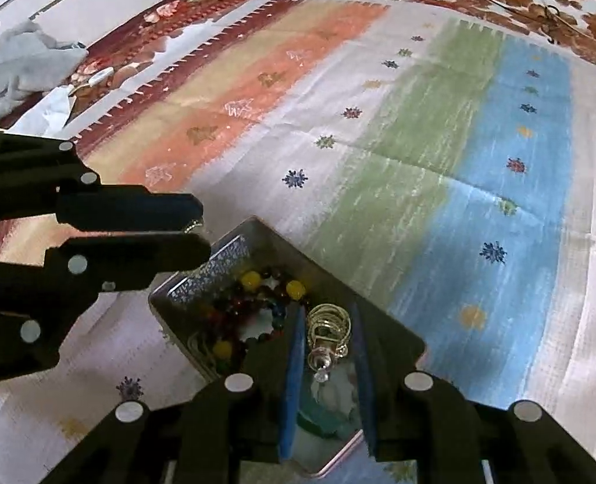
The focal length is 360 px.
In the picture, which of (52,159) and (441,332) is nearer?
(52,159)

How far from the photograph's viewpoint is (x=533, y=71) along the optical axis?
398 millimetres

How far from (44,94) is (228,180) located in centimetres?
54.9

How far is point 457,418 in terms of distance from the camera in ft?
0.211

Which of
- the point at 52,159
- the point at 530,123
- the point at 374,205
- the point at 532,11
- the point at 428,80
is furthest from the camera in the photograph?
the point at 532,11

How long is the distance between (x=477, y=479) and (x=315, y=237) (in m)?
0.253

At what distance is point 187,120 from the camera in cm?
41.2

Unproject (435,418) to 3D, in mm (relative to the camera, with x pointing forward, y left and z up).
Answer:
(65, -28, -38)

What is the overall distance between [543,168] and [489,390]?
0.768ft

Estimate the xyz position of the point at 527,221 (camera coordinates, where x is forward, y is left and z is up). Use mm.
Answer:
(267, -200, 17)

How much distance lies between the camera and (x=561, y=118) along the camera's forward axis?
33.5 centimetres

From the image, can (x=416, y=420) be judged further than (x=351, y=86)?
No

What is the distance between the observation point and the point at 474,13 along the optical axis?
1.697ft

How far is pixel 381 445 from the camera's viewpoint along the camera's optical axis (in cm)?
6.7

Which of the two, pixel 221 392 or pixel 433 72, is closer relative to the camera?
pixel 221 392

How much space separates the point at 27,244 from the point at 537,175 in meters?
0.551

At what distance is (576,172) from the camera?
28.7 centimetres

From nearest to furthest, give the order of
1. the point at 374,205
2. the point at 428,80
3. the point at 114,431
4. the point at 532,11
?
1. the point at 114,431
2. the point at 374,205
3. the point at 428,80
4. the point at 532,11

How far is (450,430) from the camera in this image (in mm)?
61

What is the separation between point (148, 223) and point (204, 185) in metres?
0.211

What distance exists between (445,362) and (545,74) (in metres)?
0.459

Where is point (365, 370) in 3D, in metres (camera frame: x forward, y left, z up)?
(0.087, -0.017, -0.034)

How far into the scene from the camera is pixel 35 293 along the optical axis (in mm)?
86
